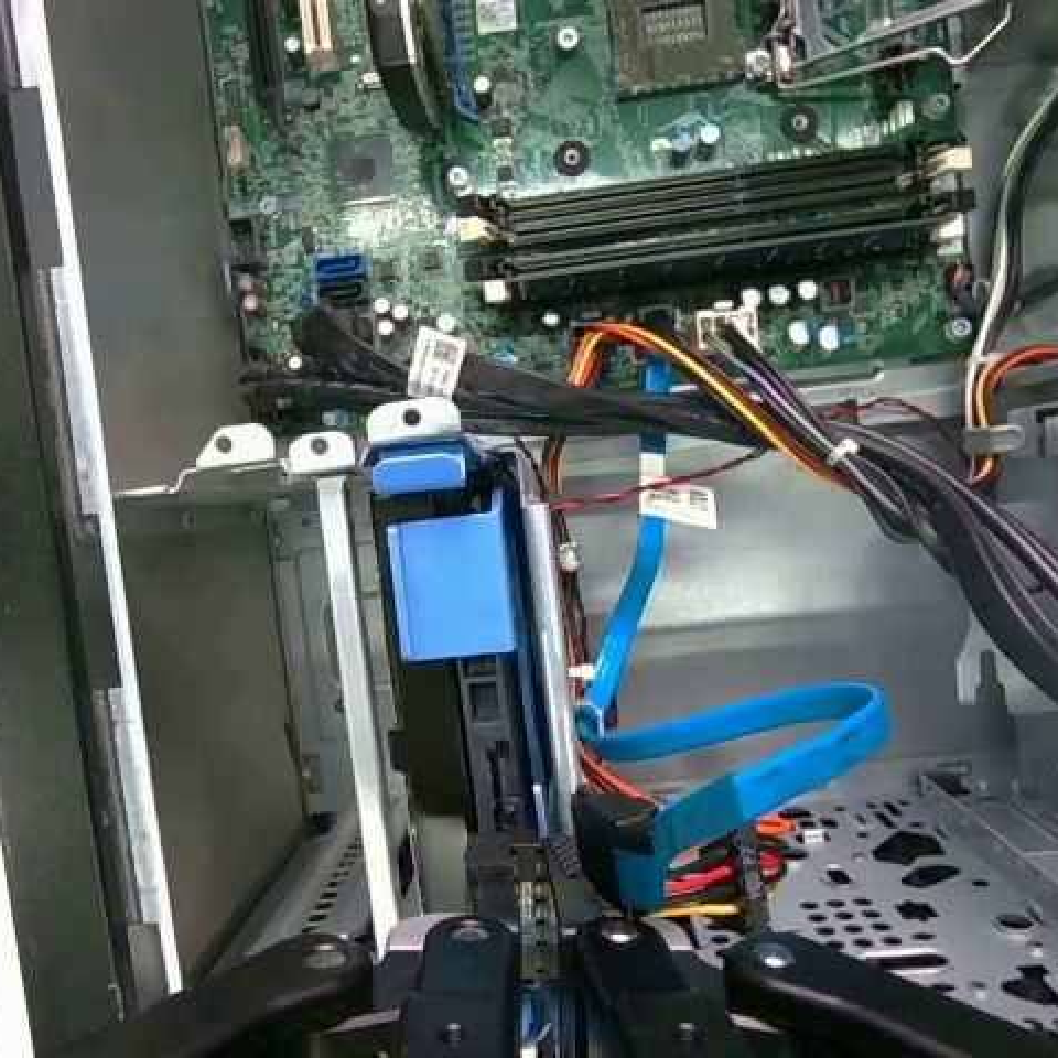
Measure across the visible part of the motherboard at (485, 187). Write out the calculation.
Actual size ≈ 24.3 cm
Endpoints: (225, 187), (962, 187)
Size in pixels = 962 - 225 = 737 px
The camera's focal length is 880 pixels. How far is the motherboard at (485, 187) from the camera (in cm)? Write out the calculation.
Distance = focal length × actual size / size in pixels = 880 × 24.3 / 737 = 29.0 cm
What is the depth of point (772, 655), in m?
0.315
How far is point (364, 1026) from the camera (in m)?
0.101
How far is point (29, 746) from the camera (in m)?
0.155
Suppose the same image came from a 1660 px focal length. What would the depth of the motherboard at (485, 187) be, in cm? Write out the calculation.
Distance = focal length × actual size / size in pixels = 1660 × 24.3 / 737 = 54.7 cm
